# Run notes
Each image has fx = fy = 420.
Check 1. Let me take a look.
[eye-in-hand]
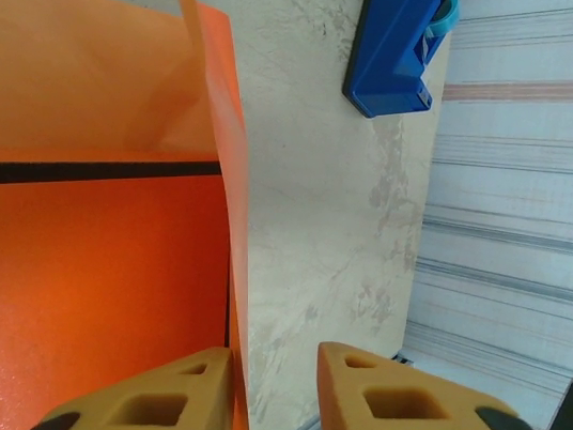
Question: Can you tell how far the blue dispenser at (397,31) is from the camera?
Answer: around 36.8 cm

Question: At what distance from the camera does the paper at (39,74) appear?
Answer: around 16.9 cm

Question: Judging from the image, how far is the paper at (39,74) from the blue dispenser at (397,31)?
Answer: around 30.1 cm

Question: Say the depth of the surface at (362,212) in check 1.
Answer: around 46.5 cm

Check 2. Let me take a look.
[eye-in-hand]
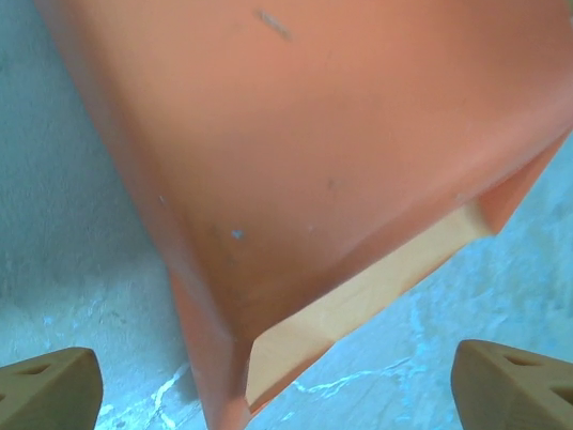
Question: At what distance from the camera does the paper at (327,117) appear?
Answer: around 9.4 cm

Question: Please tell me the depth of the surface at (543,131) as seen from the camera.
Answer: around 13.3 cm

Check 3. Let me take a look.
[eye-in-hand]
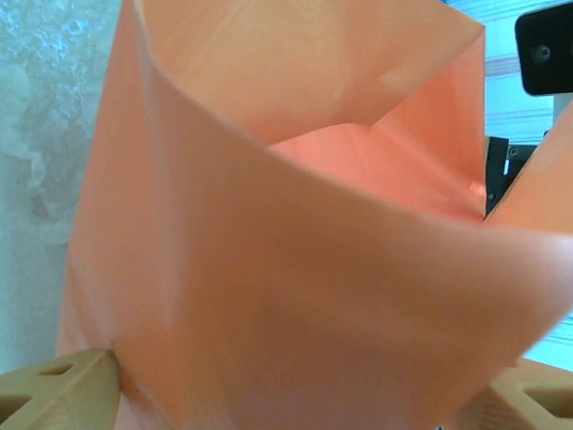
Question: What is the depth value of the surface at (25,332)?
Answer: around 16.9 cm

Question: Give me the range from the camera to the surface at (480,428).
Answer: around 7.6 cm

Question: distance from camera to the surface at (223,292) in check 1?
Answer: around 18.1 cm

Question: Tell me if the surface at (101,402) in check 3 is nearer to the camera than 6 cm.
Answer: no

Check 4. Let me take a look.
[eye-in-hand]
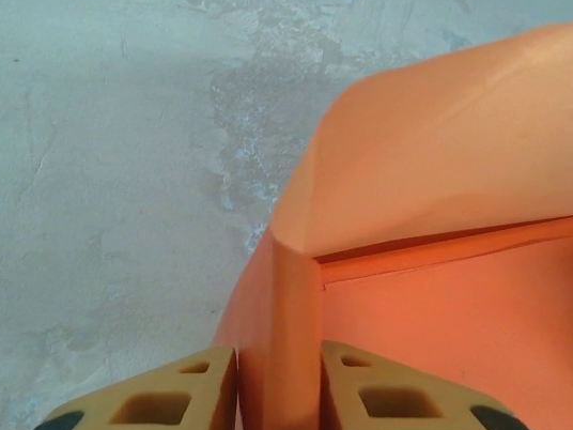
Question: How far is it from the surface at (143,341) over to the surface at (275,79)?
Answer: around 21.5 cm

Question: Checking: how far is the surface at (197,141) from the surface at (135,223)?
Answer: around 7.2 cm

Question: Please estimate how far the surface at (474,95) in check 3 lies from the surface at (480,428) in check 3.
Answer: around 16.6 cm

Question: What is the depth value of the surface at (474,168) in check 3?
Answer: around 21.1 cm

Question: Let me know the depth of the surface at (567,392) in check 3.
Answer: around 7.3 cm

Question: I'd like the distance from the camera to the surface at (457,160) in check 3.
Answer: around 21.0 cm

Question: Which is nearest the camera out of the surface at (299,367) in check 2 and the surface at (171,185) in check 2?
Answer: the surface at (171,185) in check 2

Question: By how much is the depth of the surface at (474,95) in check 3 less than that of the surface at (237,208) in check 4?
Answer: 7.3 cm

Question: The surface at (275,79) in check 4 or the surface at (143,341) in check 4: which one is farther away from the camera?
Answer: the surface at (275,79) in check 4

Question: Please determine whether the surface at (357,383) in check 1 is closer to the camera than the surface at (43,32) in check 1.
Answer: yes

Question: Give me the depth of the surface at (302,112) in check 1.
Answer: around 33.7 cm

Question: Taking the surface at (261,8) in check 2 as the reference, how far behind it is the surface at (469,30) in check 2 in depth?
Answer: around 2.9 cm

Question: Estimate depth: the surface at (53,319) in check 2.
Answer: around 13.3 cm

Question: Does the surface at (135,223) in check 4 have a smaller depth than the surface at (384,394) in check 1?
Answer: no

